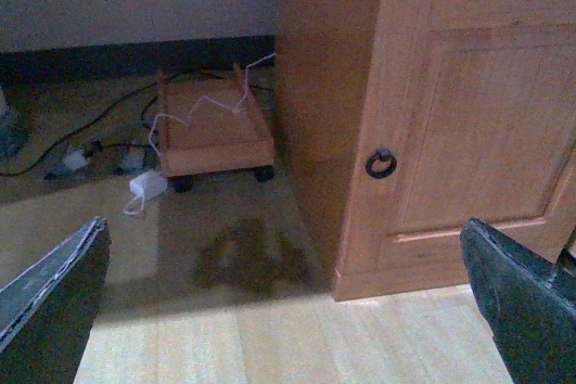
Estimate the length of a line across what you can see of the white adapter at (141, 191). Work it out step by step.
True size ~ 10.4 cm
Edges: (124, 208), (160, 174)
Size in pixels = sqrt((160 - 124)**2 + (208 - 174)**2) = 50 px
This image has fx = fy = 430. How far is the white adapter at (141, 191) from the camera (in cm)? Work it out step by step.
Distance = focal length * true size / size in pixels = 430 * 10.4 / 50 = 89.4 cm
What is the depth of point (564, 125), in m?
0.58
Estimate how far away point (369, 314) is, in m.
0.69
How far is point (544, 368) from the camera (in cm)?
7.7
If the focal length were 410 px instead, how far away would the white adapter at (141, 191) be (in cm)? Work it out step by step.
Distance = focal length * true size / size in pixels = 410 * 10.4 / 50 = 85.3 cm
